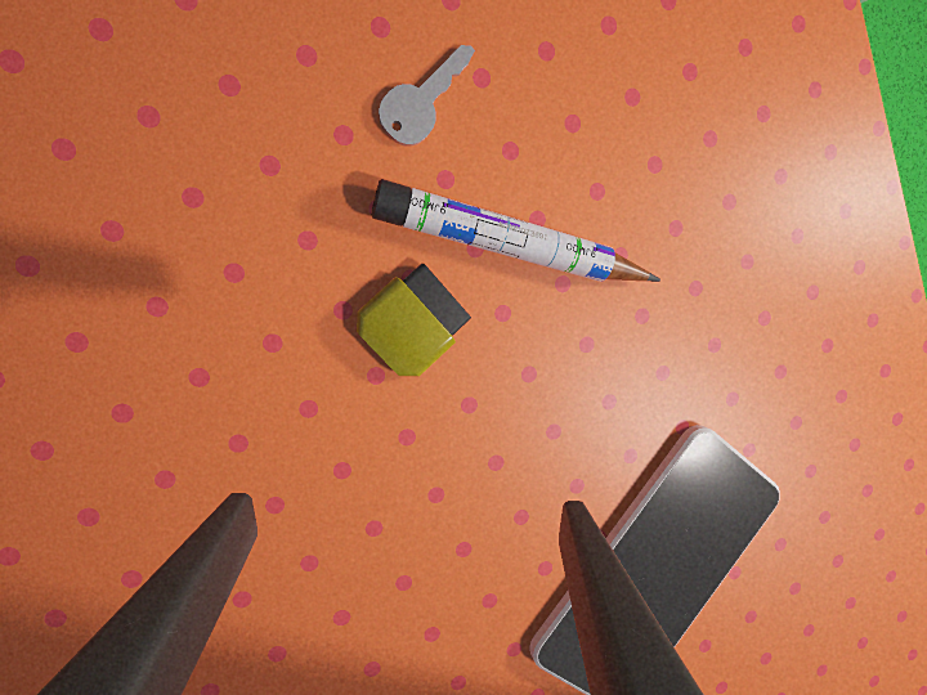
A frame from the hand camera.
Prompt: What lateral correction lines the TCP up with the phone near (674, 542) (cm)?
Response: About 11.9 cm to the right, I think.

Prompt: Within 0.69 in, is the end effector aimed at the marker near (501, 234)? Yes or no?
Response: no

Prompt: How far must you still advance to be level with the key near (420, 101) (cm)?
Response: Approx. 14.9 cm.

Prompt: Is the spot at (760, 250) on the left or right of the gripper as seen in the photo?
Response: Easy: right.

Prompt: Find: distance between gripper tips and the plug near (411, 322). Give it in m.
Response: About 0.116 m straight-line.

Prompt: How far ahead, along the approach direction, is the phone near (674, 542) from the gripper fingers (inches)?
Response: I'd say 4.5 in.

